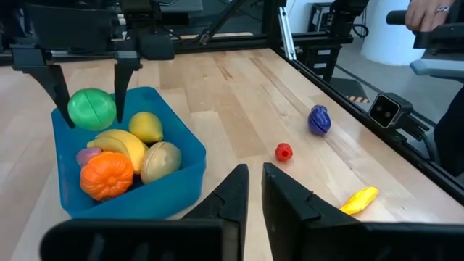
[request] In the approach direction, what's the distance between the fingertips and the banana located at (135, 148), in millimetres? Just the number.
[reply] 160
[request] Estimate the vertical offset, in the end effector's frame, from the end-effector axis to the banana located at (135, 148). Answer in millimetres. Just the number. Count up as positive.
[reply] -57
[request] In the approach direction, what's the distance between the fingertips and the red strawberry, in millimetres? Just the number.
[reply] 185
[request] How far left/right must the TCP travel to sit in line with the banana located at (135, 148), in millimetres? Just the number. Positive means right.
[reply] -128
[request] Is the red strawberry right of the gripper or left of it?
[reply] right
